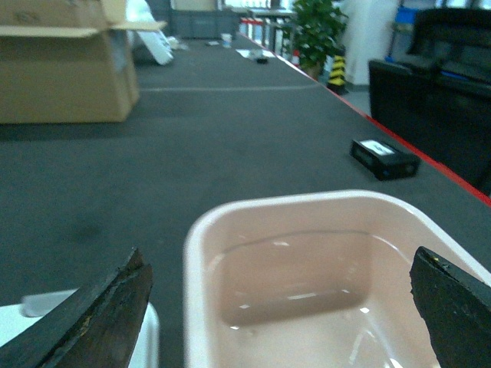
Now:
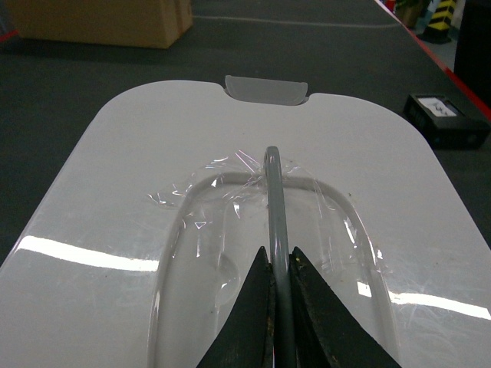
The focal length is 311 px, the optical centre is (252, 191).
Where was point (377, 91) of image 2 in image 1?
[322, 140]
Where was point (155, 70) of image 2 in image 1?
[118, 142]
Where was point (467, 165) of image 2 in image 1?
[413, 189]
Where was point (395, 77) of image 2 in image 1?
[332, 127]
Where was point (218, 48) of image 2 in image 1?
[172, 116]
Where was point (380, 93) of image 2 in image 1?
[325, 140]
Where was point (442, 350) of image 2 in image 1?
out of view
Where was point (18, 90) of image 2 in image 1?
out of view
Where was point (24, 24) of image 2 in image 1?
out of view
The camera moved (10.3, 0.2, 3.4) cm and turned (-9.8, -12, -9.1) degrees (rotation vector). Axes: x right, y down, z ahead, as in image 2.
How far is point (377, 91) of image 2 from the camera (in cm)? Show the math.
Same point in image 1: (322, 140)
Lens distortion: small
Without the rotation = (322, 140) rotated by (9.8, 12, 9.1) degrees = (413, 96)
Shift in x = 413 - 377 = 36 px
Pixels from centre = 413 - 252 = 161 px
Depth = (focal length * move right - pixels from centre * move ahead) / shift = (311 * 10.3 - 161 * 3.4) / 36 = (3203.3 - 547.4) / 36 = 2655.9 / 36 = 73.8 cm
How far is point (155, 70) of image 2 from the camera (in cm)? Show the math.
Same point in image 1: (118, 142)
Lens distortion: small
Without the rotation = (118, 142) rotated by (9.8, 12, 9.1) degrees = (199, 75)
Shift in x = 199 - 155 = 44 px
Pixels from centre = 199 - 252 = -53 px
Depth = (focal length * move right - pixels from centre * move ahead) / shift = (311 * 10.3 - (-53) * 3.4) / 44 = (3203.3 - (-180.2)) / 44 = 3383.5 / 44 = 76.9 cm
